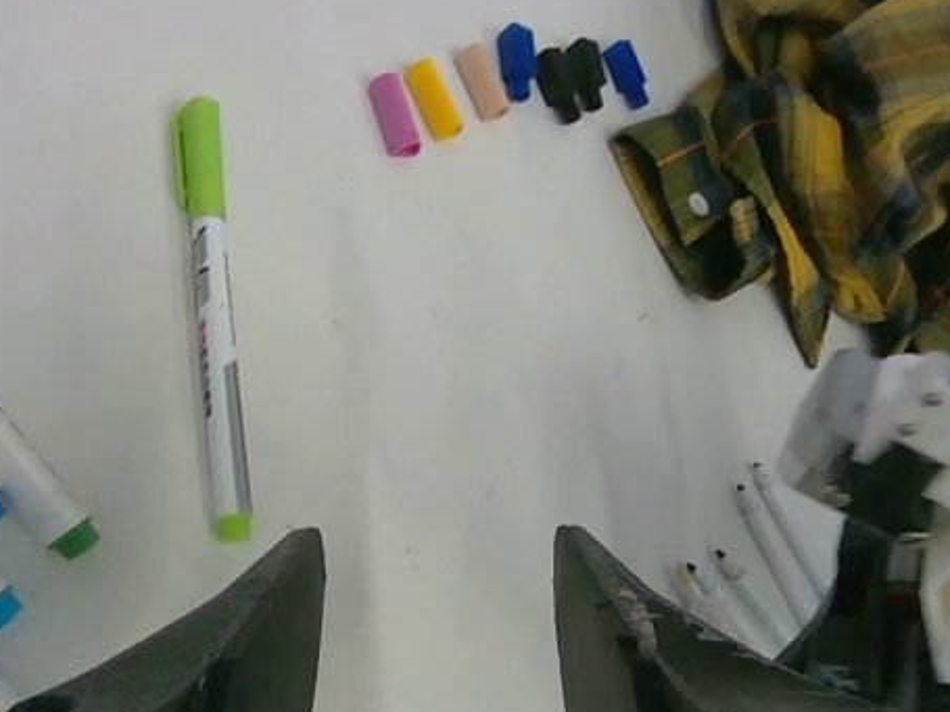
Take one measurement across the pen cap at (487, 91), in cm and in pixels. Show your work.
Physical span: about 3.4 cm
Edge pixels: (467, 46), (499, 118)
Span in pixels = sqrt((499 - 467)^2 + (118 - 46)^2) = 79 px
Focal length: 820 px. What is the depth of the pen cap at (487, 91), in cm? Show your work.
Depth = focal length * physical span / span in pixels = 820 * 3.4 / 79 = 35.3 cm
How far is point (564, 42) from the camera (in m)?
0.397
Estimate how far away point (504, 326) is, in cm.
32.5
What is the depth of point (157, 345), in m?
0.239
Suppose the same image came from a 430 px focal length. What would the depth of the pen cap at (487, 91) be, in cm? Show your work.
Depth = focal length * physical span / span in pixels = 430 * 3.4 / 79 = 18.5 cm
